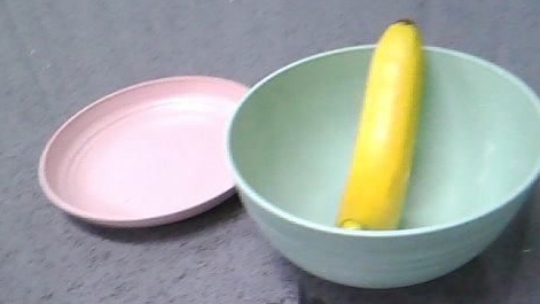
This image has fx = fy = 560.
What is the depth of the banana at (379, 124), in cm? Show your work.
True size ≈ 3.9 cm
Edges: (360, 120), (416, 132)
Apparent size = √((416 − 360)² + (132 − 120)²) = 57 px
Depth = focal length × true size ÷ apparent size = 560 × 3.9 ÷ 57 = 38.3 cm
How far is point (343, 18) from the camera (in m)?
0.686
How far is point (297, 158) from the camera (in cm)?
42.6
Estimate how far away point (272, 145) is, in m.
0.408
